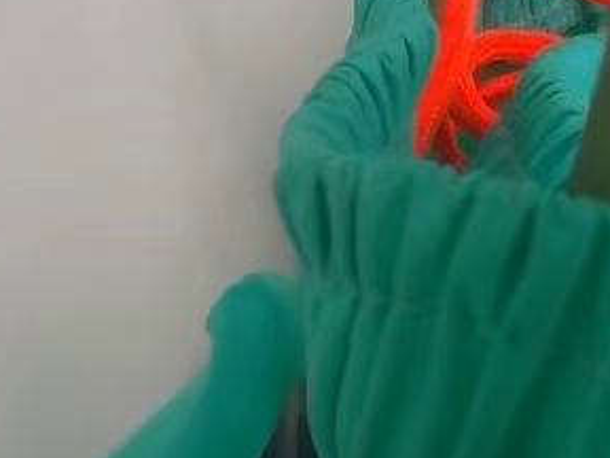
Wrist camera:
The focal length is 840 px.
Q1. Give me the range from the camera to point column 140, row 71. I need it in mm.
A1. The camera is 196 millimetres from point column 140, row 71.

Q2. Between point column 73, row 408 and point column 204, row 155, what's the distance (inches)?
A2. 2.4 inches

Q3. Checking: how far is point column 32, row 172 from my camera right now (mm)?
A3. Approximately 185 millimetres.

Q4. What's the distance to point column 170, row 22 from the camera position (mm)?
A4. About 201 millimetres.

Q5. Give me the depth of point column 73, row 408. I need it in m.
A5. Somewhere near 0.157 metres.

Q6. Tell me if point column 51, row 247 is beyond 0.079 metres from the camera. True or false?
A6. True.

